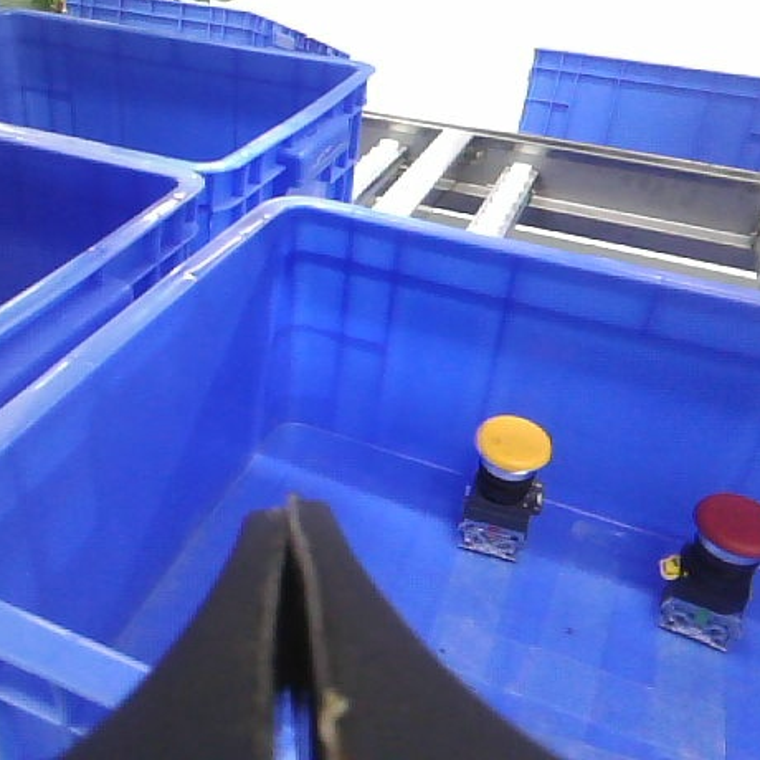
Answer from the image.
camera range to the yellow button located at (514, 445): 422 millimeters
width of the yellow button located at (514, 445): 38 millimeters
